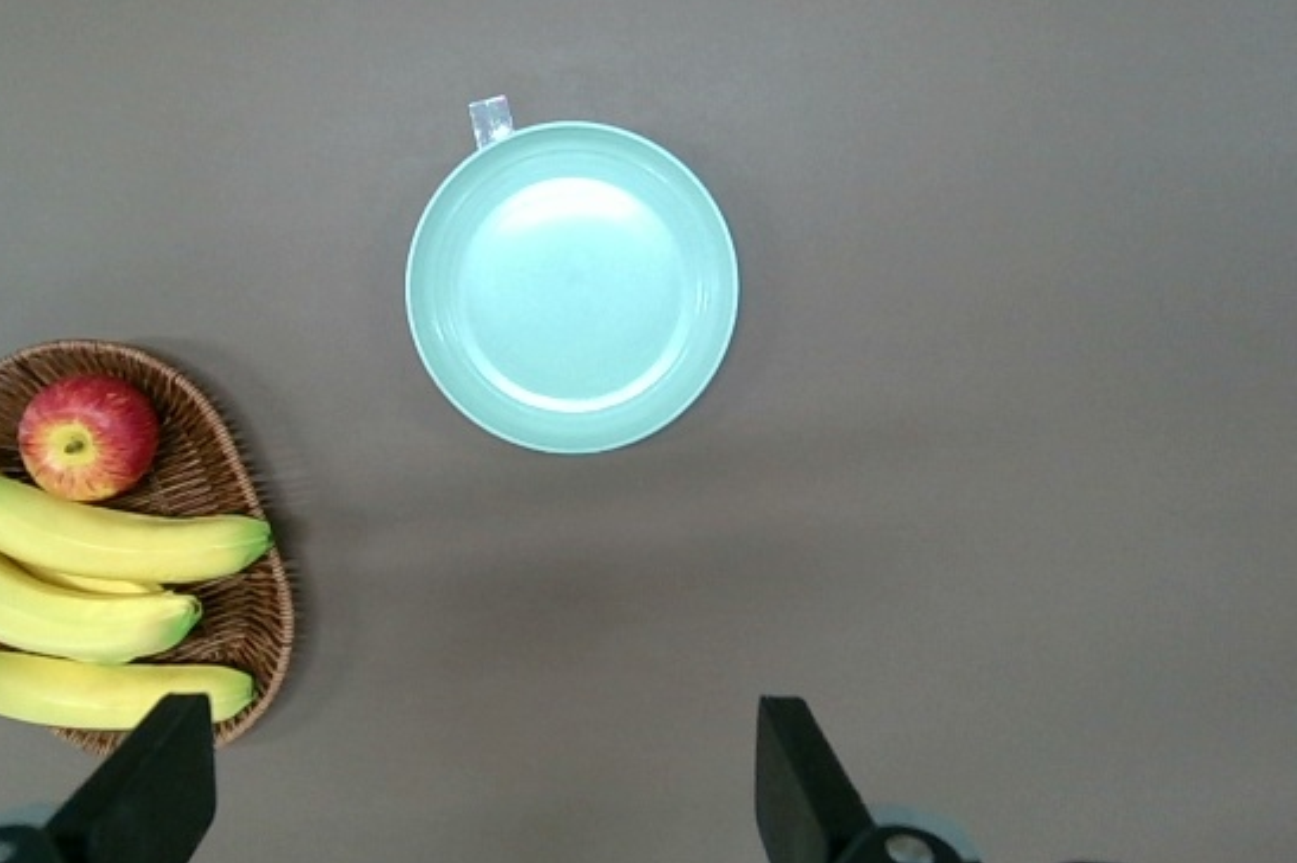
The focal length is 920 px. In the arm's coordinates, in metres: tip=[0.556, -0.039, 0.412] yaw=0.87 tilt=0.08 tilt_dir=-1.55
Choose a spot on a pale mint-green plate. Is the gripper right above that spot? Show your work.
Pale mint-green plate: pixel (572, 269)
Going straight down, the gripper lands at: (570, 373)
Gap right in the image ≈ 0.002 m
Gap up in the image ≈ 0.064 m
Image right, in the arm's axes = (cos(yaw), sin(yaw)) = (cos(0.87), sin(0.87)) = (0.645, 0.764)
Image up, in the arm's axes = (-sin(yaw), cos(yaw)) = (-0.764, 0.645)
Move = gap right × image right + gap up × image up = 0.002 × (0.645, 0.764) + 0.064 × (-0.764, 0.645) = (-0.048, 0.043) m
New position = tip + move = (0.556, -0.039) + (-0.048, 0.043) = (0.508, 0.004) m
Length of the move = √((-0.048)² + 0.043²) = 0.064 m
Lined up (within 0.02 m)? 0.064 ≥ 0.02, so no
